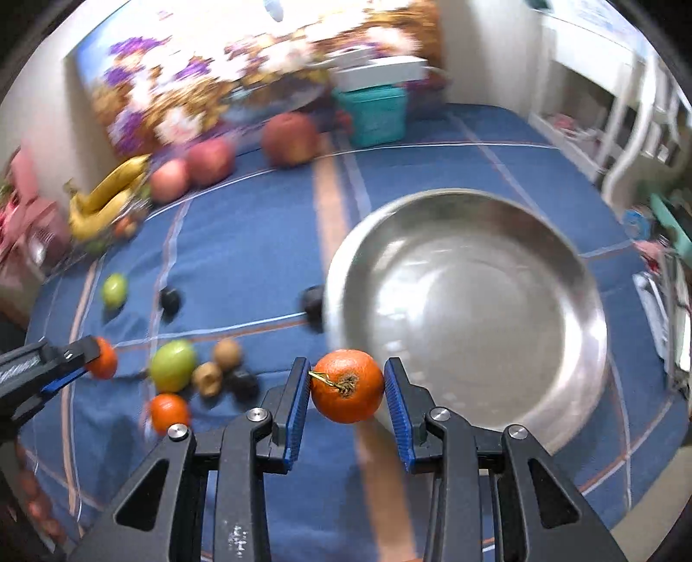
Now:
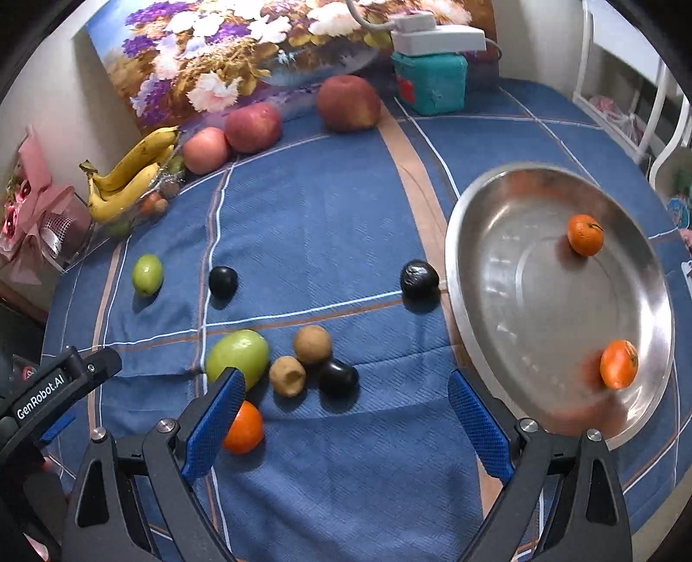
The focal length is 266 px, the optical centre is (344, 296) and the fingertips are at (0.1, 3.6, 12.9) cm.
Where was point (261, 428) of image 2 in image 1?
[188, 421]
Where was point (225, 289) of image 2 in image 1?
[172, 306]
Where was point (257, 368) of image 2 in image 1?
[186, 372]
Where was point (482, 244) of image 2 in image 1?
[379, 269]
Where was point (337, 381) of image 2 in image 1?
[242, 384]
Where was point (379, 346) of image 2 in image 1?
[282, 359]
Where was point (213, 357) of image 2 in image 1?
[156, 361]
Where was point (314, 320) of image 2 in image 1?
[235, 335]
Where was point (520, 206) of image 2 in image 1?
[431, 232]
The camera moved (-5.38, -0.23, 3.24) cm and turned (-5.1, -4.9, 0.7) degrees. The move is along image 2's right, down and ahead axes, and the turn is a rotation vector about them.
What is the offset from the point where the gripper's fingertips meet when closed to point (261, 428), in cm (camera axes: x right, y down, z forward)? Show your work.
Same point in image 1: (188, 421)
Lens distortion: too large to triangulate
Estimated depth: about 15.4 cm
Right of the camera: about -5.5 cm
Down from the camera: about 8.7 cm
From the fingertips = (right, down, depth) - fingertips = (-5.5, 8.7, 15.4) - (0.1, 3.6, 12.9) = (-5.6, 5.1, 2.5) cm
Between the fingers? no
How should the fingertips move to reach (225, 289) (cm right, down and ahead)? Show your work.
Same point in image 1: (172, 306)
Lens distortion: too large to triangulate
Estimated depth: about 20.7 cm
Right of the camera: about -10.0 cm
Down from the camera: about -0.6 cm
From the fingertips = (right, down, depth) - fingertips = (-10.0, -0.6, 20.7) - (0.1, 3.6, 12.9) = (-10.1, -4.2, 7.8) cm
Between the fingers? no
